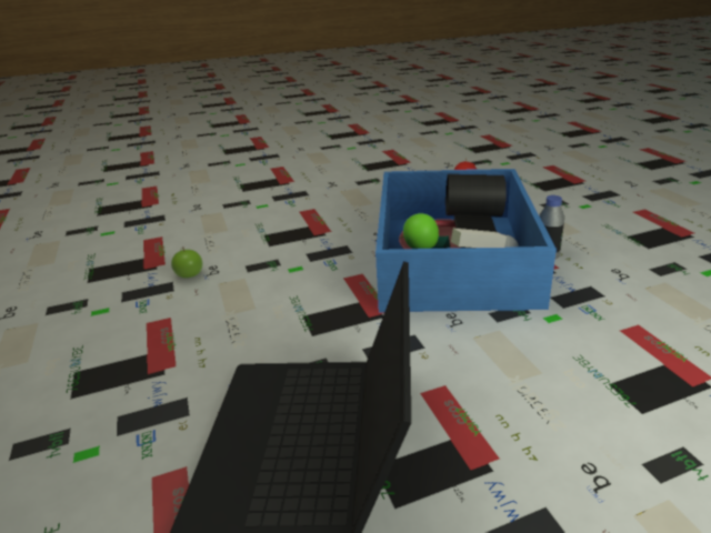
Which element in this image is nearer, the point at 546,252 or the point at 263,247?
the point at 546,252

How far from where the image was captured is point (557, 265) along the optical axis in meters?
1.085

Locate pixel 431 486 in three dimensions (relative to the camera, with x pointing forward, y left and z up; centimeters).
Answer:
(65.4, -9.1, -26.2)

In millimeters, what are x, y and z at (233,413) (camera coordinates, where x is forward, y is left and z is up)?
(774, 165, -201)

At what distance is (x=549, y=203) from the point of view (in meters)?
1.064

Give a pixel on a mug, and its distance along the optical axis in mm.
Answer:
(476,194), 1072 mm

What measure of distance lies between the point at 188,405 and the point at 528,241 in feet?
2.216

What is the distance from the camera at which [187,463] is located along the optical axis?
0.719 metres

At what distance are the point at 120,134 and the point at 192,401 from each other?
161.0 cm

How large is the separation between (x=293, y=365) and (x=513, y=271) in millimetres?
395

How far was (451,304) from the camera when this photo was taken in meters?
0.965

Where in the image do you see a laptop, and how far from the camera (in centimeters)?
[306,440], 71.8 centimeters

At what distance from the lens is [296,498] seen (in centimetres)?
64.4

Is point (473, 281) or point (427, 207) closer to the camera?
point (473, 281)

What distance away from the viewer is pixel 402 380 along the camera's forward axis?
21.70 inches

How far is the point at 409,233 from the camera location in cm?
98.3

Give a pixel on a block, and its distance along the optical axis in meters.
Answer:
(478, 239), 0.957 meters

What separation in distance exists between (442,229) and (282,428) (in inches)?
23.76

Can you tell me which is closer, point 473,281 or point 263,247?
point 473,281

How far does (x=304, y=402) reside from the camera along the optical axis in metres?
0.781
